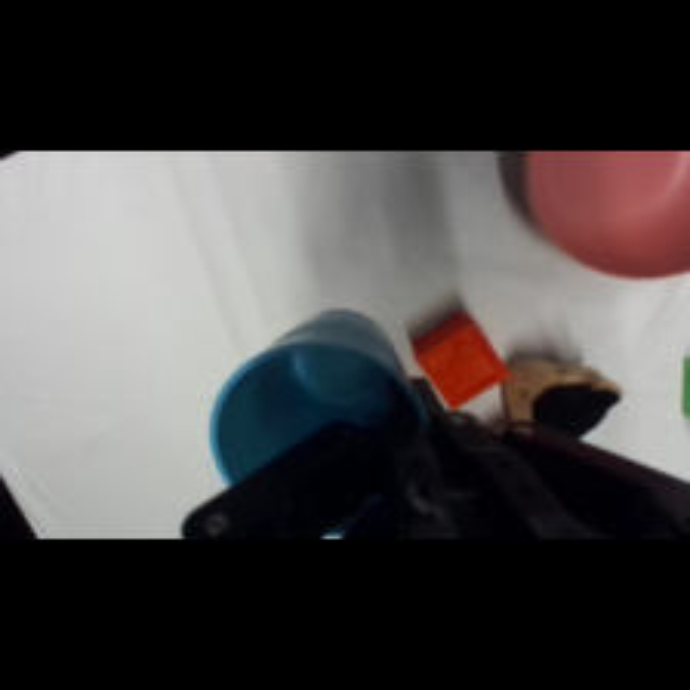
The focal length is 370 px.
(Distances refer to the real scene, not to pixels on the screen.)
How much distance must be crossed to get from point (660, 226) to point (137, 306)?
46.3 centimetres

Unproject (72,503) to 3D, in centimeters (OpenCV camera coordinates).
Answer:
(-32.7, 18.4, 44.4)

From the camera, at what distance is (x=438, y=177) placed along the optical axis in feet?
1.013

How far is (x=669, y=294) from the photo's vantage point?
316 mm

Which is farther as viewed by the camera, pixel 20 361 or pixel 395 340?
pixel 20 361

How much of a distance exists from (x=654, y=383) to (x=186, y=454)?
46.9cm

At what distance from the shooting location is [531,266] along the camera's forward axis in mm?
321

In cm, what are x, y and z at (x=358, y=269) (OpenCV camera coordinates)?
(1.1, -7.2, 33.6)

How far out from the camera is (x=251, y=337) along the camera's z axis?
364 millimetres

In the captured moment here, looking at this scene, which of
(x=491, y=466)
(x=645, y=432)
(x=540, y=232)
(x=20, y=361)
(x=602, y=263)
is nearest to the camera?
(x=491, y=466)

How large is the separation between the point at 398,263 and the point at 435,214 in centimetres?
5.1

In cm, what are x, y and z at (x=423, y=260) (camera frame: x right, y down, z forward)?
(6.8, -7.9, 32.8)

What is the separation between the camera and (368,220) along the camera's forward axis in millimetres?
324

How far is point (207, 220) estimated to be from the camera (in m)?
0.337

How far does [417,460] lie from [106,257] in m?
0.379

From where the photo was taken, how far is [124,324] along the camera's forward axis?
37.3 centimetres

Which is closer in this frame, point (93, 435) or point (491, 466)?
point (491, 466)

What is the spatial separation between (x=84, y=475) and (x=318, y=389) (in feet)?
1.284

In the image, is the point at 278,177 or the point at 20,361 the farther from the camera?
the point at 20,361

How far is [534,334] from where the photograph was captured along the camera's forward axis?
336mm

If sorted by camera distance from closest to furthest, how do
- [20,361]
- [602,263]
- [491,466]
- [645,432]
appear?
[491,466] < [602,263] < [645,432] < [20,361]

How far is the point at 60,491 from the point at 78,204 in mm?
330

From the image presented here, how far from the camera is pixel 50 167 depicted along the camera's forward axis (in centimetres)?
33.7
